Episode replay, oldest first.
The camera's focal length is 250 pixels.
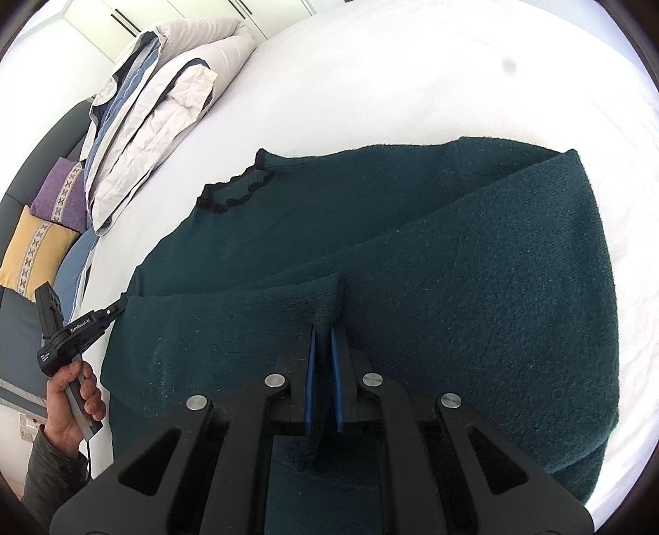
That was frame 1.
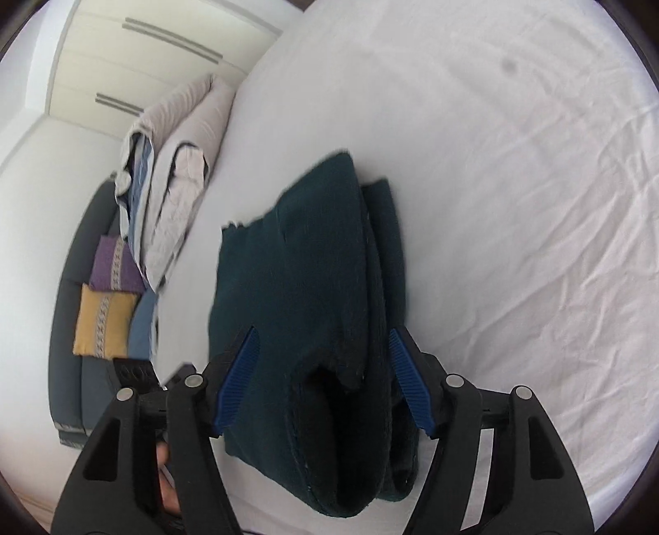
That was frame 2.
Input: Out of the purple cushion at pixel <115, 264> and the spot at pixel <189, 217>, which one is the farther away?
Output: purple cushion at pixel <115, 264>
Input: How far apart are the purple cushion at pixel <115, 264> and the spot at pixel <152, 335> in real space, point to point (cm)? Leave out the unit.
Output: 59.8
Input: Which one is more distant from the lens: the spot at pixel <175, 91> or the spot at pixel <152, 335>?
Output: spot at pixel <152, 335>
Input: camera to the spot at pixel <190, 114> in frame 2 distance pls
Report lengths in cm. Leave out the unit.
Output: 66.5
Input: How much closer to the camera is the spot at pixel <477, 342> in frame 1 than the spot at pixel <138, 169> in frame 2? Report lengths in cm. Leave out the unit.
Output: 50.6
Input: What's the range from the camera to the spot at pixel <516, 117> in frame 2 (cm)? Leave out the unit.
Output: 10.6
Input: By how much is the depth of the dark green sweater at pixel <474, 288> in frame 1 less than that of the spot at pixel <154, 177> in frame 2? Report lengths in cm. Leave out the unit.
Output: 47.5
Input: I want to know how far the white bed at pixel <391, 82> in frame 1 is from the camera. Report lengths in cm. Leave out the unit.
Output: 19.9
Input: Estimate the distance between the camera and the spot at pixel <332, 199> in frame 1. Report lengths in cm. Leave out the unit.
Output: 17.9
